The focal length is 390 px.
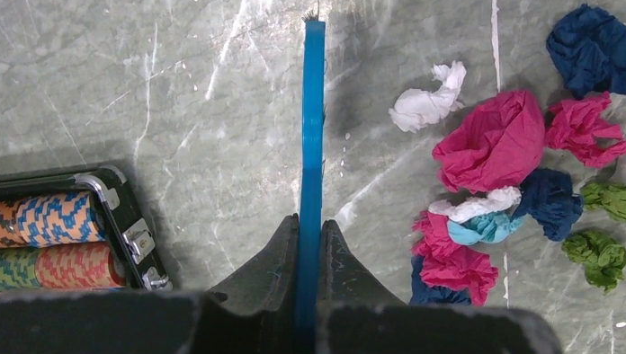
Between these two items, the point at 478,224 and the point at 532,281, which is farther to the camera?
the point at 532,281

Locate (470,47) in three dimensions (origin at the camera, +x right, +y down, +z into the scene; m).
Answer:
(0.097, -0.079, 0.232)

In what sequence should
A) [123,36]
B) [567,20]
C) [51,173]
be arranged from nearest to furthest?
[567,20], [123,36], [51,173]

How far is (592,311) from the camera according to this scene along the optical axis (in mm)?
291

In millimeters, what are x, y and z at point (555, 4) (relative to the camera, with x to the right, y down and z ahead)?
(139, -99, 215)

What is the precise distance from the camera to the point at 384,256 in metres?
0.304

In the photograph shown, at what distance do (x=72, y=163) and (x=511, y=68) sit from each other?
0.333 m

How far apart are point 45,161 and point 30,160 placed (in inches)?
0.56

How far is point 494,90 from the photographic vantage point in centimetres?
24.0

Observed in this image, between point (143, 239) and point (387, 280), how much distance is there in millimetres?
194

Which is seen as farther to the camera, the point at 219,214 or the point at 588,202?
the point at 219,214

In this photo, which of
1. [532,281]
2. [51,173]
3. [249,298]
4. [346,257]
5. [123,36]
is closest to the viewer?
[249,298]

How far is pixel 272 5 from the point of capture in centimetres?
24.4

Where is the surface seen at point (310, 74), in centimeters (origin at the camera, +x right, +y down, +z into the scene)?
(-0.1, -4.0, 15.2)

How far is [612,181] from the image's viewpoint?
0.247 m

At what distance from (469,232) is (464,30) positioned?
0.126 m

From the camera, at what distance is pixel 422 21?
0.760 feet

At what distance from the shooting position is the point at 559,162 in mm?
250

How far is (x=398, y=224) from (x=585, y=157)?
12.9 cm

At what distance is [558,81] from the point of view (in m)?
0.231

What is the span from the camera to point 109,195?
28.4cm

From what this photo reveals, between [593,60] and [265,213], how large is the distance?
9.25 inches

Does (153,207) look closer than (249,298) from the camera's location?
No
